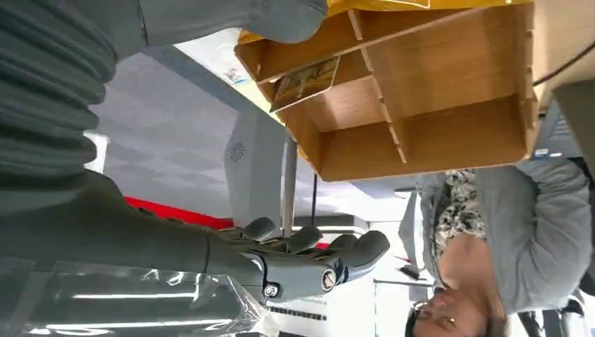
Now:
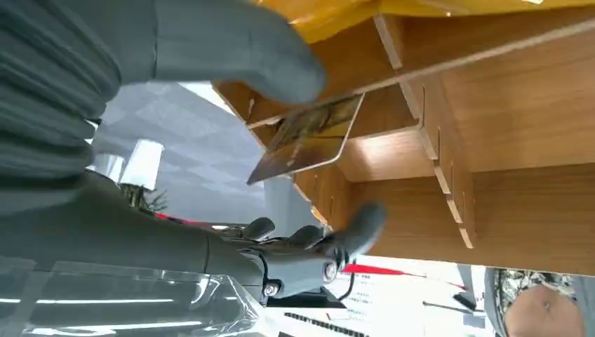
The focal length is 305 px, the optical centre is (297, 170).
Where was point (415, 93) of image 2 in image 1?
[370, 55]
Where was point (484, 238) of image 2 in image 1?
[414, 157]
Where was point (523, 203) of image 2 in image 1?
[434, 133]
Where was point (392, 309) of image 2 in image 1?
[346, 290]
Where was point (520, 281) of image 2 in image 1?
[448, 232]
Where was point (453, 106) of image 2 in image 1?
[391, 69]
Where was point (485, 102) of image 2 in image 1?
[409, 66]
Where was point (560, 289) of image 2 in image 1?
[476, 233]
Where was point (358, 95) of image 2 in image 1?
[336, 57]
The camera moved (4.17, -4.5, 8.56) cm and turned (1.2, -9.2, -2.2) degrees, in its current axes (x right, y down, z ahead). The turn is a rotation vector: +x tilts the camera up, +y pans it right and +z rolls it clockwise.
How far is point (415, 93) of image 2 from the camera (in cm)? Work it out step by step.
Match in image 1: (370, 55)
Lens distortion: small
Without the rotation = (370, 55) rotated by (-1.2, 9.2, 2.2) degrees = (428, 60)
Parallax in y = 60 - 93 = -33 px
Pixels from centre = 60 - 170 = -110 px
Depth = (focal length * move down - pixels from centre * move ahead) / parallax = (305 * (-4.5) - (-110) * 8.56) / (-33) = (-1372.5 - (-941.6)) / (-33) = -430.9 / (-33) = 13.1 cm
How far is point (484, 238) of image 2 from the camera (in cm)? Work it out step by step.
Match in image 1: (414, 157)
Lens distortion: small
Without the rotation = (414, 157) rotated by (-1.2, 9.2, 2.2) degrees = (475, 168)
Parallax in y = 168 - 238 = -70 px
Pixels from centre = 168 - 170 = -2 px
Depth = (focal length * move down - pixels from centre * move ahead) / parallax = (305 * (-4.5) - (-2) * 8.56) / (-70) = (-1372.5 - (-17.12)) / (-70) = -1355.38 / (-70) = 19.4 cm
